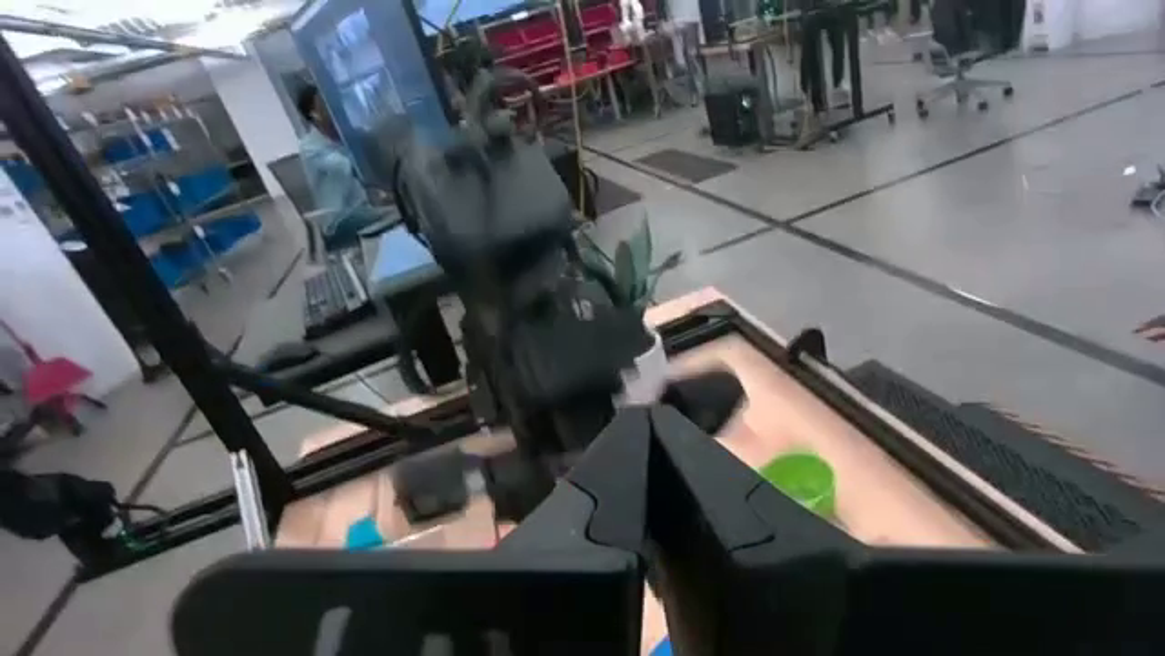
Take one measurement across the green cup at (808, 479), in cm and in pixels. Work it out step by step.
True span ≈ 7.0 cm
Edge pixels: (776, 458), (835, 497)
Span in the image = √((835 − 776)² + (497 − 458)²) = 71 px
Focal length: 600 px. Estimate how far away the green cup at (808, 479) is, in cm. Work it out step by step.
Distance = focal length × true span ÷ span in the image = 600 × 7.0 ÷ 71 = 59.2 cm
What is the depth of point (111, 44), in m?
4.496
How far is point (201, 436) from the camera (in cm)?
317.4
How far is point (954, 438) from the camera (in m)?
1.002
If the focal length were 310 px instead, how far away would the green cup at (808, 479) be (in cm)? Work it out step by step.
Distance = focal length × true span ÷ span in the image = 310 × 7.0 ÷ 71 = 30.6 cm
